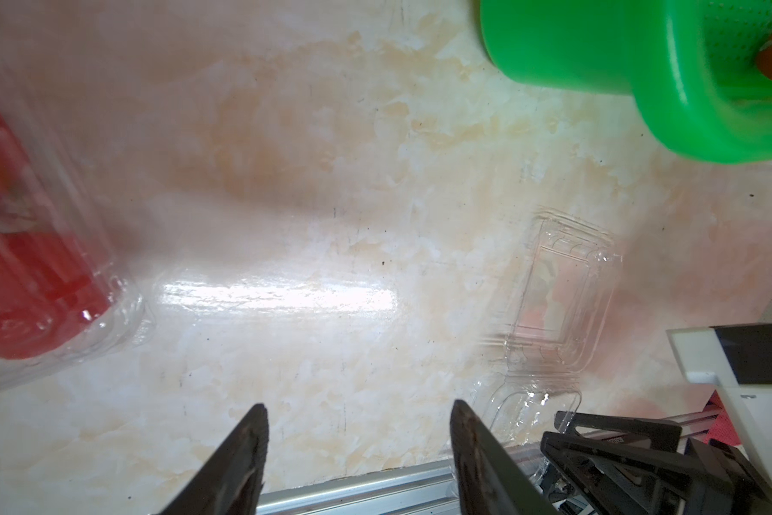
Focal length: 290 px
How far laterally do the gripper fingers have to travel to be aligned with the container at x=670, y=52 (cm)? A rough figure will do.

7 centimeters right.

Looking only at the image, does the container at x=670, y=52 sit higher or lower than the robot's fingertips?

Higher.

